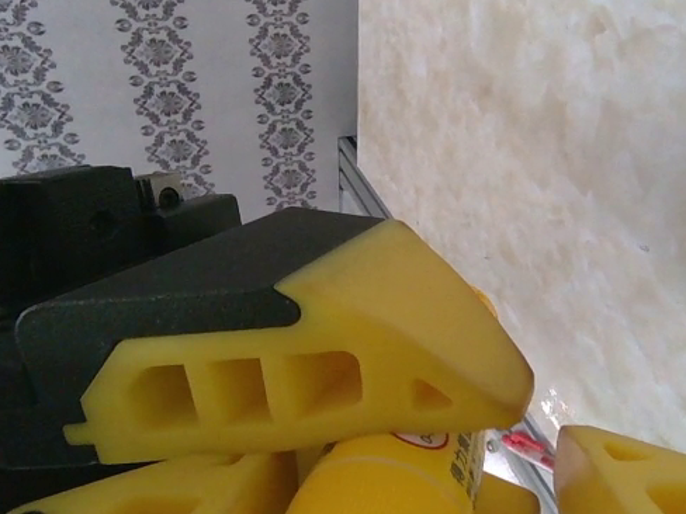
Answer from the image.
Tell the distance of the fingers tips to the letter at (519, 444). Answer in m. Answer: About 0.342 meters.
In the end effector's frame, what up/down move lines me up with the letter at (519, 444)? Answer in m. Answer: Down: 0.238 meters.
